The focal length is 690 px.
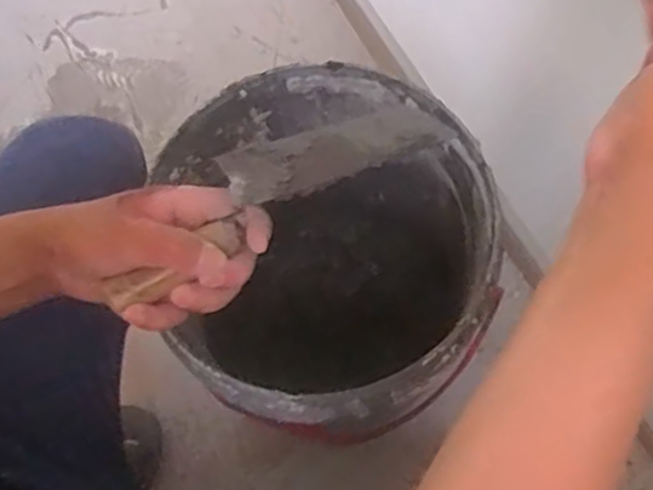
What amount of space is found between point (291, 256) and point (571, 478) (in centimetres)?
63.9

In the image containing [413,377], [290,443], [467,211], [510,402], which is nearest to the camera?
[510,402]

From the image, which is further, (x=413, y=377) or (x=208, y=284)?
(x=413, y=377)

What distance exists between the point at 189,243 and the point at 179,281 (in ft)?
0.104

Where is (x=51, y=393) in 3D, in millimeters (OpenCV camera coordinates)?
(-211, 114, 538)

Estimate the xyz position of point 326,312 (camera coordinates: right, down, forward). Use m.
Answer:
(0.000, 0.082, 0.838)

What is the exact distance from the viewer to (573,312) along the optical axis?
280 mm

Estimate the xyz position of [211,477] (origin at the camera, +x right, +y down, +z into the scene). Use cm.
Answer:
(-13.9, 28.0, 83.7)

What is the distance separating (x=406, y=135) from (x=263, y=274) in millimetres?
479

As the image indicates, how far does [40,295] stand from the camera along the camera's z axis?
455 mm

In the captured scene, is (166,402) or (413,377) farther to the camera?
(166,402)

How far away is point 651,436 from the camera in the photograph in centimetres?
77.0

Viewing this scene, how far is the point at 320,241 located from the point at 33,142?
1.320 feet

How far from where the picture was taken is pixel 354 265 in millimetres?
862

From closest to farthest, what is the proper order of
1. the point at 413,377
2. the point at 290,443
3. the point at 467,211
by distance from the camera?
the point at 413,377 < the point at 467,211 < the point at 290,443

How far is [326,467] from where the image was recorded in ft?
2.693

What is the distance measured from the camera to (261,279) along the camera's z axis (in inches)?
34.87

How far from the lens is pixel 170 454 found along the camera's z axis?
0.845 metres

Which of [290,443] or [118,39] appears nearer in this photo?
[290,443]

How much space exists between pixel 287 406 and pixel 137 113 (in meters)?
0.682

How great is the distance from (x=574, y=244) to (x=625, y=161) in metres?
0.041

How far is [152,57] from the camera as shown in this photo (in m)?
1.070

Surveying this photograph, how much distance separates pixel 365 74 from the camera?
0.623 m
